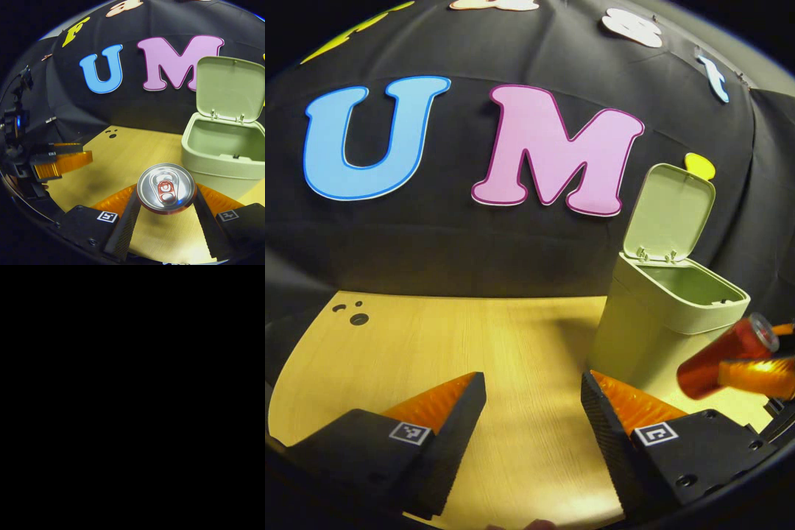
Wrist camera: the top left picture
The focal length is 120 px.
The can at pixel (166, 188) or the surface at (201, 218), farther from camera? can at pixel (166, 188)
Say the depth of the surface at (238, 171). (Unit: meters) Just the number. 0.116
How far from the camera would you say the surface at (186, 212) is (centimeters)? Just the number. 26.4
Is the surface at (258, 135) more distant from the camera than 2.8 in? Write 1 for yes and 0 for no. 1
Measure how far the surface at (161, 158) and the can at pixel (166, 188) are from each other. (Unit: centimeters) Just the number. 43.5
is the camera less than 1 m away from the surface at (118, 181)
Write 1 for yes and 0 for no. 1
